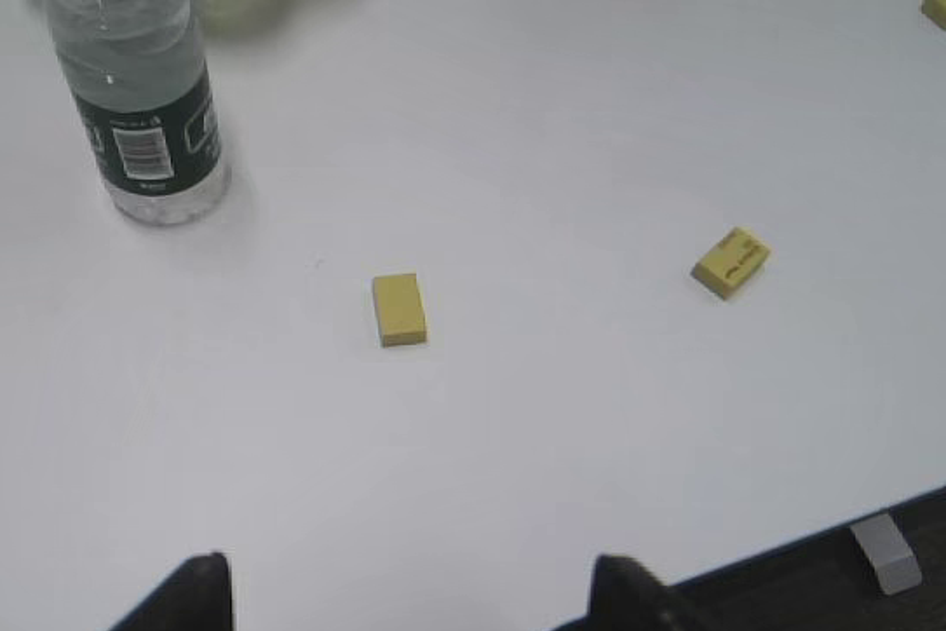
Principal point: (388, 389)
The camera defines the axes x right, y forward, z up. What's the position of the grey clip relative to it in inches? [24.6, 42.8, -7.9]
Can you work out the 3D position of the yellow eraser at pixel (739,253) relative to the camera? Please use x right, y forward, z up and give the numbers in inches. [6.7, 16.4, 2.6]
